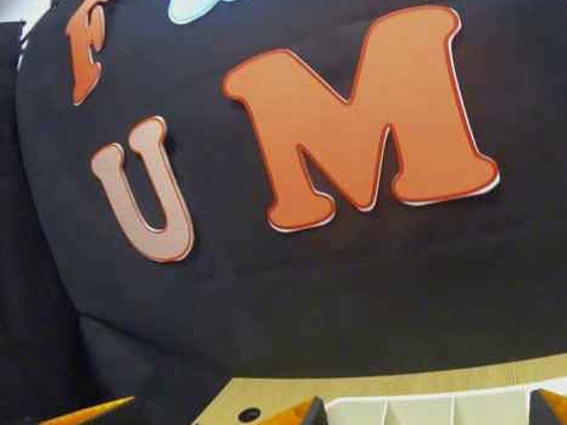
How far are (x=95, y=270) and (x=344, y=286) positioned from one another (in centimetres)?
67.6

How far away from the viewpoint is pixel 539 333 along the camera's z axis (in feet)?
1.673

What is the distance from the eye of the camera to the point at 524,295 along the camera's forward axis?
500 mm

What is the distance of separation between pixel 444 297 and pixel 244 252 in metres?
0.352

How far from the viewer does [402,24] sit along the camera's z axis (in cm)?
43.9

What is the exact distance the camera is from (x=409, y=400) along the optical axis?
1.208 feet

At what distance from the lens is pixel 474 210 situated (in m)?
0.484

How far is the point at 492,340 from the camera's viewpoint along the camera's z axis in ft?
1.812

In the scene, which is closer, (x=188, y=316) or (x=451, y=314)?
(x=451, y=314)

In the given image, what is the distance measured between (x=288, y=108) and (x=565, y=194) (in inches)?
16.20

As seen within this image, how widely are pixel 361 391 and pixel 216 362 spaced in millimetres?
369

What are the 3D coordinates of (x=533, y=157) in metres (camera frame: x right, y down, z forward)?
(0.314, -0.088, 0.422)

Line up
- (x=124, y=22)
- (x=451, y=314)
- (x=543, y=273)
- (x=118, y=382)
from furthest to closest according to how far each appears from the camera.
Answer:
(x=118, y=382)
(x=124, y=22)
(x=451, y=314)
(x=543, y=273)

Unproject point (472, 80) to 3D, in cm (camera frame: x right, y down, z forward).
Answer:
(22.4, -19.5, 42.4)

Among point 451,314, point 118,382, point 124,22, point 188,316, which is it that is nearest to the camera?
point 451,314

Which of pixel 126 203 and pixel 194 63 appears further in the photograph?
pixel 126 203

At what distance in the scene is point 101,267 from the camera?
35.93 inches

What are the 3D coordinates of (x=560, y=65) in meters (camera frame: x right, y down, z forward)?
(0.323, -0.224, 0.364)

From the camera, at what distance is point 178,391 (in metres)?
1.001

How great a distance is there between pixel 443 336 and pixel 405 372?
0.130m

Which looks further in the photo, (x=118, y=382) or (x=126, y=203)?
(x=118, y=382)

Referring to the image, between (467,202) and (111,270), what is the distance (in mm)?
820

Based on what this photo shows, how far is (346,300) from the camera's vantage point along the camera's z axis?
63.7 cm
